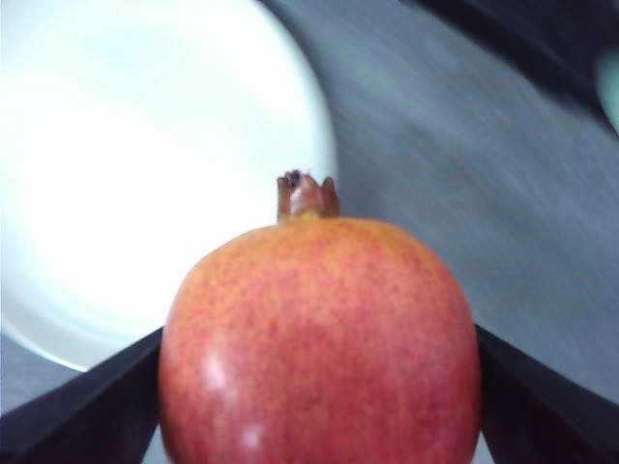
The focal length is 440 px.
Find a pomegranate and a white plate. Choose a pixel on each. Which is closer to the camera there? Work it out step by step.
Pomegranate: pixel (319, 345), depth ≈ 8.2 cm
White plate: pixel (156, 115), depth ≈ 23.0 cm
Comparison: 8.2 < 23.0
Answer: pomegranate
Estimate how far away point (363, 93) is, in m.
0.220
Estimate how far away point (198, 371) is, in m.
0.085
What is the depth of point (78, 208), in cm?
23.5
